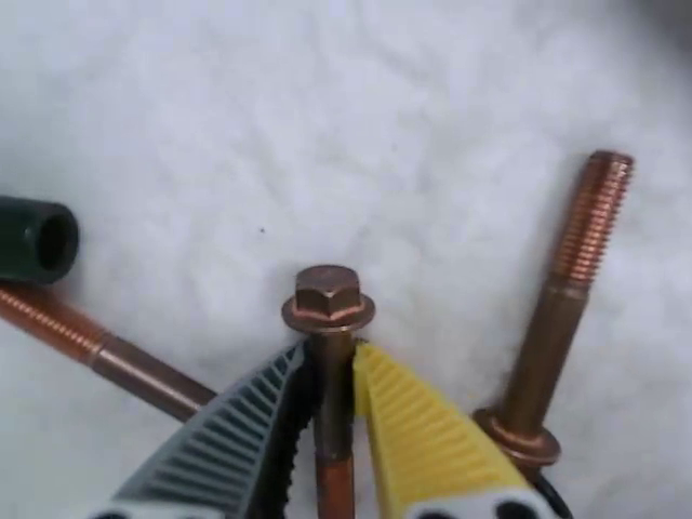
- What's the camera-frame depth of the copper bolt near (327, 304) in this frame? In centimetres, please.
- The camera is 11.0 centimetres from the copper bolt near (327, 304).
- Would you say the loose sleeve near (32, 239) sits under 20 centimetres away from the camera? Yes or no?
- Yes
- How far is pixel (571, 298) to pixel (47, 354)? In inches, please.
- About 5.6 inches, straight-line.
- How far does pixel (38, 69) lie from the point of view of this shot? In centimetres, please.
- Around 11.9 centimetres.
